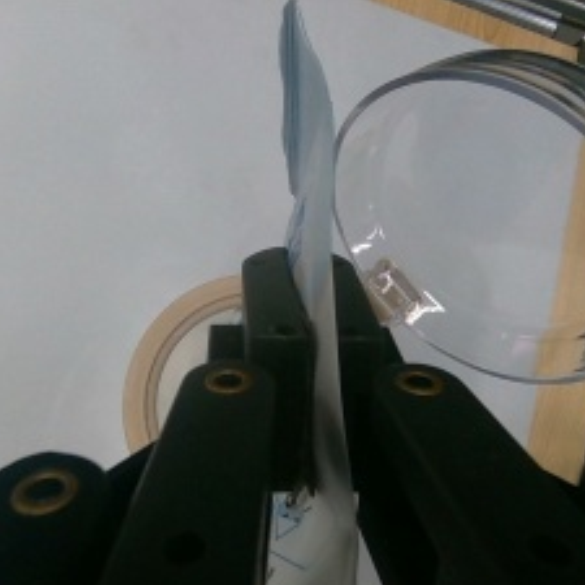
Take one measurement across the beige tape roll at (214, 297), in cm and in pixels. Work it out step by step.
Real size ≈ 5.1 cm
Edges: (125, 425), (219, 279)
Size in pixels = sqrt((219 - 125)^2 + (425 - 279)^2) = 174 px
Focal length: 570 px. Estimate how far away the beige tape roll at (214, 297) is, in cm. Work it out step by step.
Depth = focal length * real size / size in pixels = 570 * 5.1 / 174 = 16.7 cm
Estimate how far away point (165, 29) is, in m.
0.290
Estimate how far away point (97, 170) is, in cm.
27.1
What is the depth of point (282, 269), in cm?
10.9
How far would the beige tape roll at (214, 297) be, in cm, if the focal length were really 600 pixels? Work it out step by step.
Depth = focal length * real size / size in pixels = 600 * 5.1 / 174 = 17.6 cm
